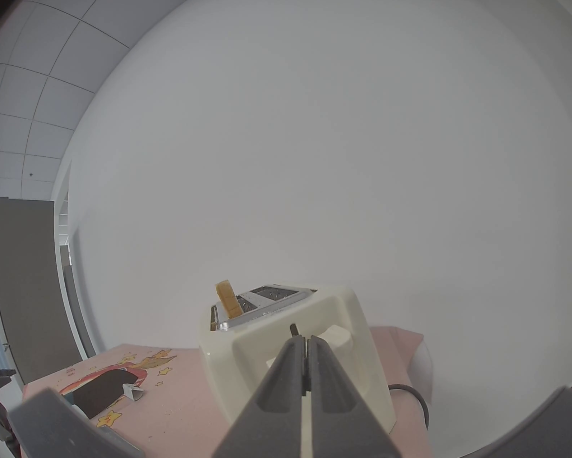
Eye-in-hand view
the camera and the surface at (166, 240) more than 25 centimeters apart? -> yes
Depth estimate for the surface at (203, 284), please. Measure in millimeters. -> 465 millimeters
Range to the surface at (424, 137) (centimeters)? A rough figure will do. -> 29 centimeters
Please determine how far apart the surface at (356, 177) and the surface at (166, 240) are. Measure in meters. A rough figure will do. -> 0.55 meters
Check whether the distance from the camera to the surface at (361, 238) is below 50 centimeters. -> yes
